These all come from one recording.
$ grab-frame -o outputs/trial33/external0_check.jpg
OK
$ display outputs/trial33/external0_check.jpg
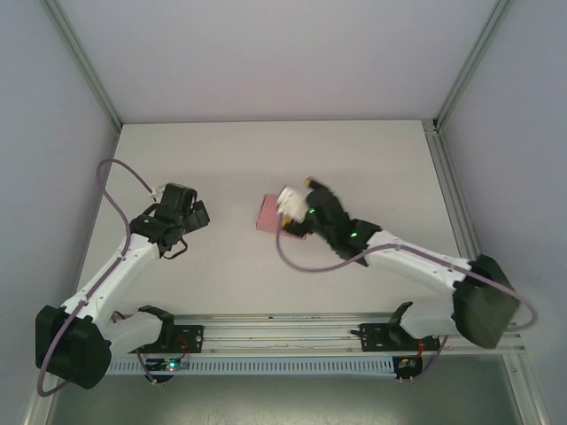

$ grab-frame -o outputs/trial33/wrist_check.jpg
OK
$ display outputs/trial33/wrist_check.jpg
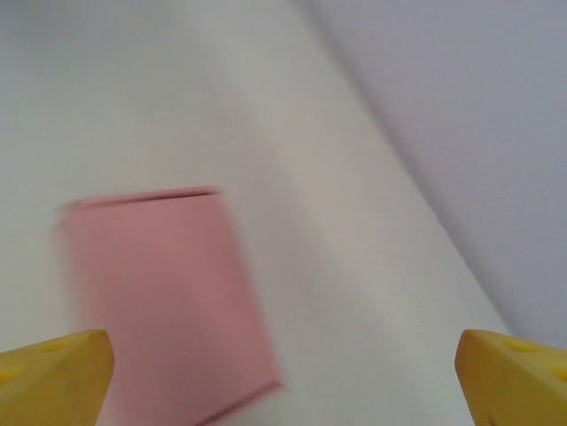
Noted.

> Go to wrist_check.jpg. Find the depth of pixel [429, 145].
52.3 cm
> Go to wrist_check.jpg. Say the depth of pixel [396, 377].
34.5 cm
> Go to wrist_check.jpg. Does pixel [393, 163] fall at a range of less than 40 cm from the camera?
No
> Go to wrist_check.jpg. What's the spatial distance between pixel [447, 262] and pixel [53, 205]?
46.9 cm
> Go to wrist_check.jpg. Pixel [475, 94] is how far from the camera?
45.7 cm
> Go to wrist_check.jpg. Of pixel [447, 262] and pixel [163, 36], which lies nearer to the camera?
Pixel [163, 36]
